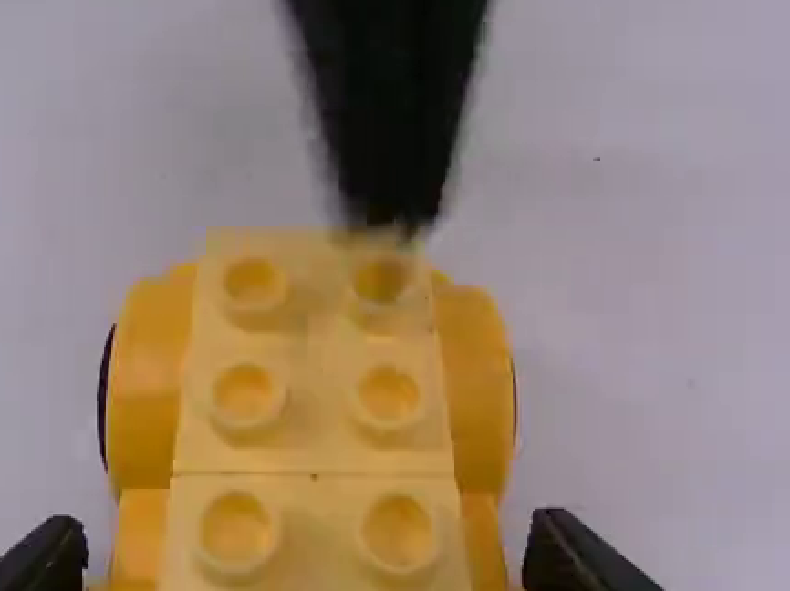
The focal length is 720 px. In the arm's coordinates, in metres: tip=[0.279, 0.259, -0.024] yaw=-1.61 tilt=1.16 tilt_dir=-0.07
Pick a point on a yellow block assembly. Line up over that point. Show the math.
Yellow block assembly: pixel (316, 476)
Going straight down, the gripper lands at: (315, 555)
Gap right in the image ≈ -0.001 m
Gap up in the image ≈ -0.001 m
Image right, in the arm's axes = (cos(yaw), sin(yaw)) = (cos(-1.61), sin(-1.61)) = (-0.039, -0.999)
Image up, in the arm's axes = (-sin(yaw), cos(yaw)) = (0.999, -0.039)
Move = gap right * image right + gap up * image up = -0.001 * (-0.039, -0.999) + (-0.001) * (0.999, -0.039) = (-0.001, 0.001) m
Target = tip + move = (0.279, 0.259) + (-0.001, 0.001) = (0.278, 0.260) m
Length of the move = sqrt((-0.001)^2 + 0.001^2) = 0.001 m
Lined up before the move (within 0.02 m)? 0.001 < 0.02, so yes
